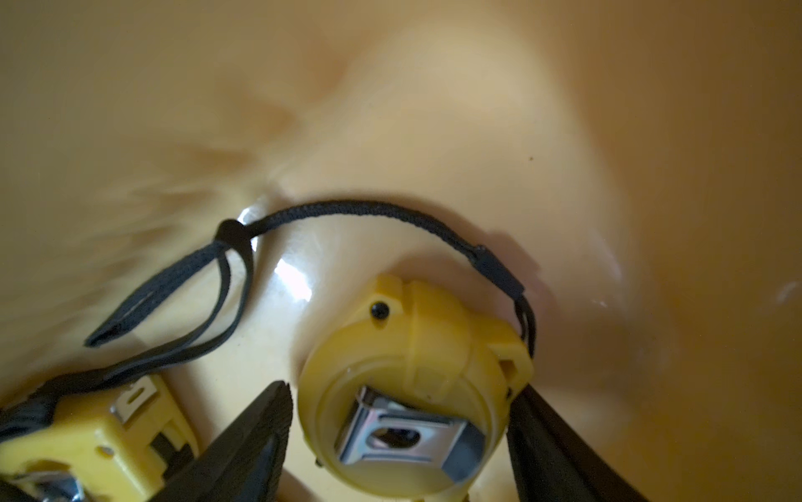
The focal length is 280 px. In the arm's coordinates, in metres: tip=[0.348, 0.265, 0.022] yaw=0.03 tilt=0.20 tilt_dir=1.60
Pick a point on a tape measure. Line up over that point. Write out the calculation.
Tape measure: at (416, 339)
Spot straight below the gripper: (396, 403)
Gap right in the image ≈ 0.004 m
Gap up in the image ≈ 0.035 m
Image right, in the arm's axes = (cos(yaw), sin(yaw)) = (cos(0.03), sin(0.03)) = (1.000, 0.030)
Image up, in the arm's axes = (-sin(yaw), cos(yaw)) = (-0.030, 1.000)
Move = gap right * image right + gap up * image up = 0.004 * (1.000, 0.030) + 0.035 * (-0.030, 1.000) = (0.003, 0.035) m
Target = tip + move = (0.348, 0.265) + (0.003, 0.035) = (0.351, 0.300) m
Length of the move = sqrt(0.003^2 + 0.035^2) = 0.035 m
Lined up before moving (within 0.02 m)? 0.035 >= 0.02, so no
